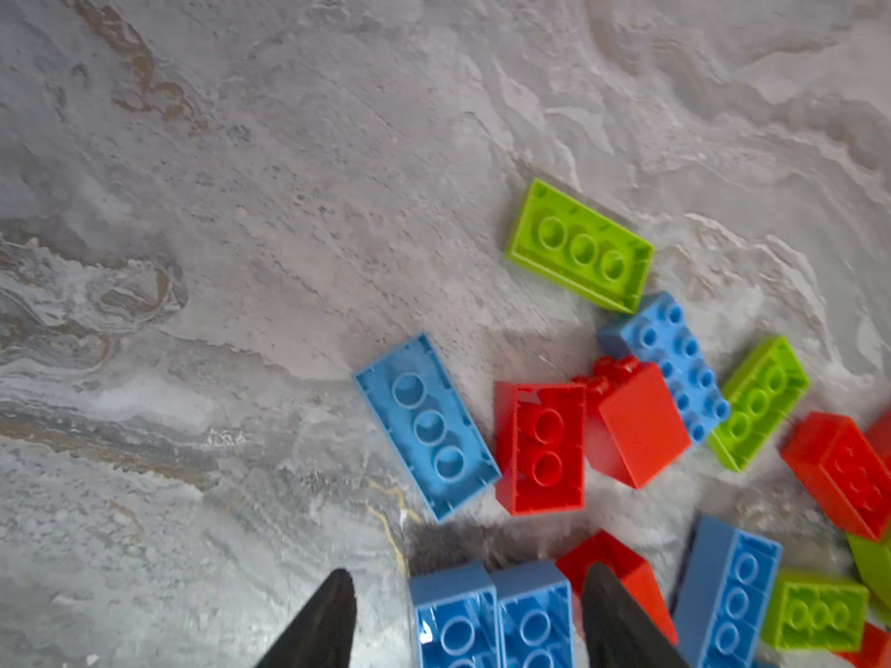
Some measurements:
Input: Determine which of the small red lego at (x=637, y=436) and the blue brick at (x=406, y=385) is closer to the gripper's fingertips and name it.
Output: The blue brick.
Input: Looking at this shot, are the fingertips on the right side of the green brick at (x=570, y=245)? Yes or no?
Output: No.
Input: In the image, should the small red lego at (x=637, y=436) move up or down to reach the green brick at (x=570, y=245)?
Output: Up.
